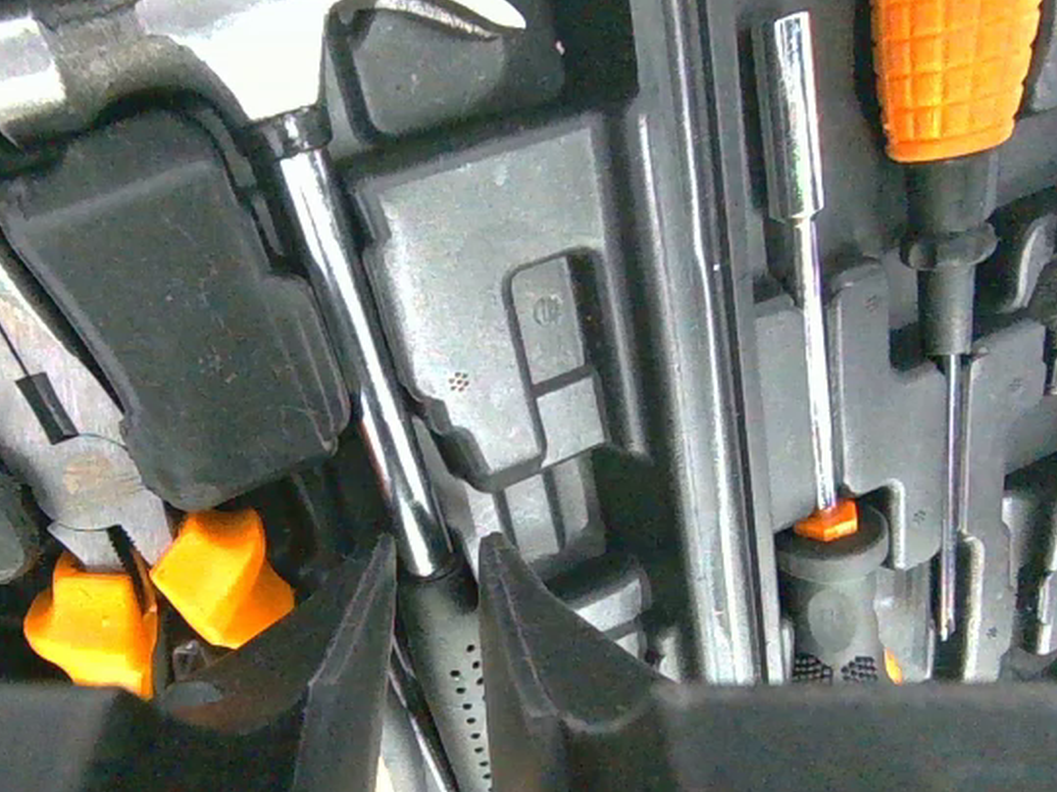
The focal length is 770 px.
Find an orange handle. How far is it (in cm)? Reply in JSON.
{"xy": [954, 32], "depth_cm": 13.1}
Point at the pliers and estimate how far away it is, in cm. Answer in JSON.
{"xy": [51, 414], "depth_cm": 11.1}
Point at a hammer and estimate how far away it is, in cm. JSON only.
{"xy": [48, 55], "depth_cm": 9.2}
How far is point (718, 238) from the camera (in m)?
0.130
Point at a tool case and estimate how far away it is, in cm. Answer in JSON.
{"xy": [575, 255], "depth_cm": 12.7}
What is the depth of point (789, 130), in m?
0.133
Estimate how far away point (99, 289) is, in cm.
10.3
